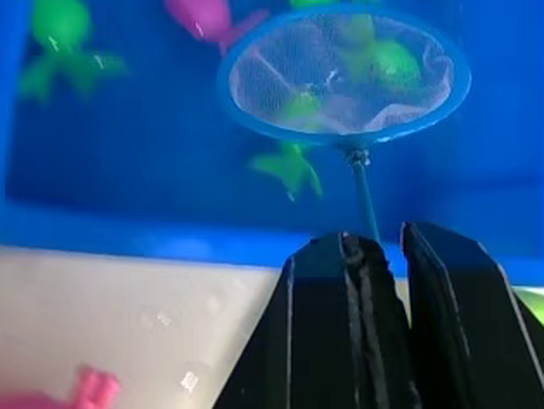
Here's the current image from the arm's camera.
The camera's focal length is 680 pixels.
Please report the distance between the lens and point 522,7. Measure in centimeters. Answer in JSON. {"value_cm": 23.5}
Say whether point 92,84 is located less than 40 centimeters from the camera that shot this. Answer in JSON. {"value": true}
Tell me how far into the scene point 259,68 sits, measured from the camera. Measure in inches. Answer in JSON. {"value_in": 7.9}
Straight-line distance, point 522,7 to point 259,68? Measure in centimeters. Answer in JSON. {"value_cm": 10.4}
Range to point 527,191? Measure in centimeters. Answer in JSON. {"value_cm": 22.6}
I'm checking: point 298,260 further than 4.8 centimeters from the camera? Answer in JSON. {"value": true}
